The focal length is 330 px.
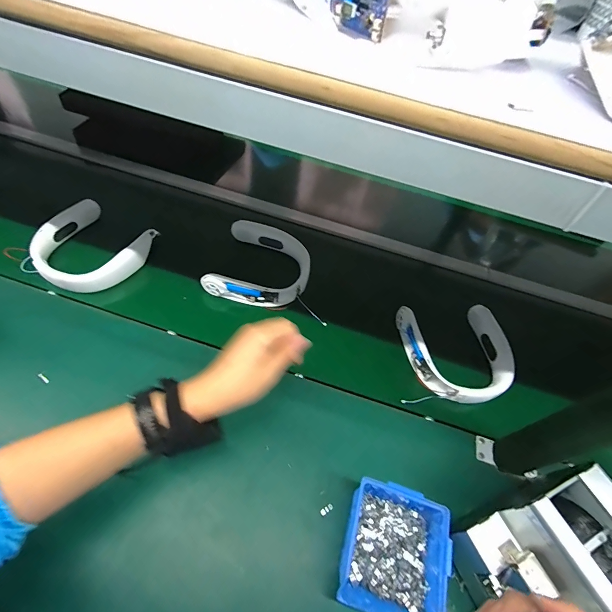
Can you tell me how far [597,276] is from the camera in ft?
4.537

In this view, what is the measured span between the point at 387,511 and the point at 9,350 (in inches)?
25.91

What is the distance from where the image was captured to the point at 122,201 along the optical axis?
1190 millimetres

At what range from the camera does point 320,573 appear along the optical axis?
43.7cm

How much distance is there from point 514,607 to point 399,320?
486 millimetres

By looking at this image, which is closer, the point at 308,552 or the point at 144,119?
the point at 308,552

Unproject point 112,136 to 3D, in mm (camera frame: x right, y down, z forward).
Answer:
(-568, -496, 967)

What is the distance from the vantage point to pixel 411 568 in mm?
438

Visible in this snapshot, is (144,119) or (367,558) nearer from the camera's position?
(367,558)

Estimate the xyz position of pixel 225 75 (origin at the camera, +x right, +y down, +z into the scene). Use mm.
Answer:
(-61, -176, 251)

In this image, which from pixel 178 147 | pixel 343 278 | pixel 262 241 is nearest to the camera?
pixel 262 241

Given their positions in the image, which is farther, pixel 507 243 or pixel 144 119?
pixel 507 243

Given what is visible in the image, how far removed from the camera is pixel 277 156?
1.874 metres

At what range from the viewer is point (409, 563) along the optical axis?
441 mm

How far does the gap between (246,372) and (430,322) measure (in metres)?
0.767

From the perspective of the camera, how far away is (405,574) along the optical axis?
17.04 inches

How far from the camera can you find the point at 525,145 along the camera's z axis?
0.767 ft

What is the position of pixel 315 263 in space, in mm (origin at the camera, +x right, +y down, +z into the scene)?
(29, -124, 973)

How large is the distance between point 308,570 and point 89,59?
0.612m

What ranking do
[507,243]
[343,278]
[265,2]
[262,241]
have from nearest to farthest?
[265,2] → [262,241] → [343,278] → [507,243]

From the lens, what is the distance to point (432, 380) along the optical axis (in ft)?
2.044

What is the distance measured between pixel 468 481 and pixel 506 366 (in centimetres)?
23.6
